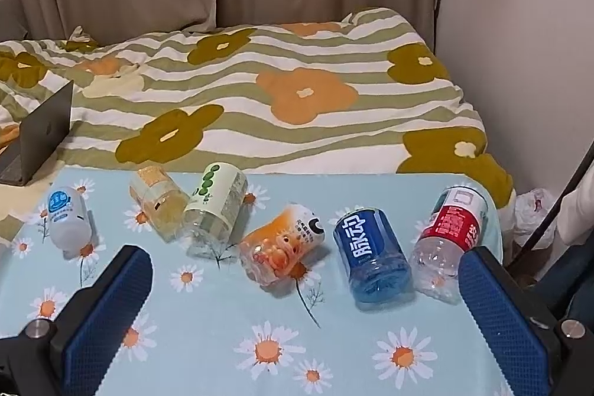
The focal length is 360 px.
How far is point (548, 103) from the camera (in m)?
0.755
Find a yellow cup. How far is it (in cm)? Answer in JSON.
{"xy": [159, 208], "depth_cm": 41.5}
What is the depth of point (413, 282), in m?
0.375
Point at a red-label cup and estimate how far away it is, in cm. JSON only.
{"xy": [446, 244], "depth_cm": 34.6}
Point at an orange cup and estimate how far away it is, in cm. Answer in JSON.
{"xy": [282, 244], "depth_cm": 36.7}
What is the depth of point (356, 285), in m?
0.340
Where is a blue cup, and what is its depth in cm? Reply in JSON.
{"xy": [370, 256], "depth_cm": 34.2}
